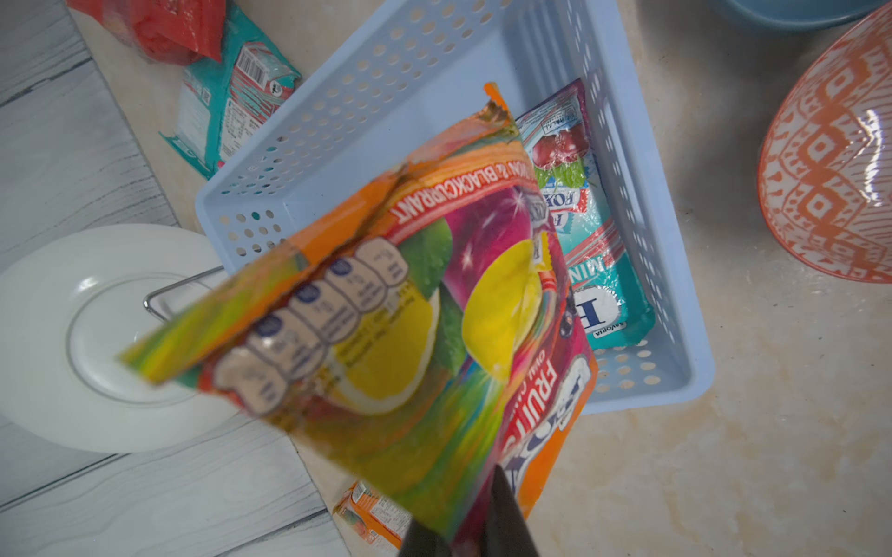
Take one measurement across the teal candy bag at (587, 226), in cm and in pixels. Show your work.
Physical size: about 16.2 cm
Edge pixels: (548, 99), (624, 345)
Apparent size = sqrt((624 - 548)^2 + (345 - 99)^2) = 257 px
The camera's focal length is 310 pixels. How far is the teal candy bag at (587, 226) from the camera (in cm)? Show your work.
Distance = focal length * physical size / apparent size = 310 * 16.2 / 257 = 19.5 cm
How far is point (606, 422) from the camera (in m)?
0.284
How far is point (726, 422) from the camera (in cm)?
24.6
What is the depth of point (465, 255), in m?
0.080
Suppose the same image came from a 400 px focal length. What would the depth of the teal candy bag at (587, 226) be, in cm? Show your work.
Distance = focal length * physical size / apparent size = 400 * 16.2 / 257 = 25.2 cm
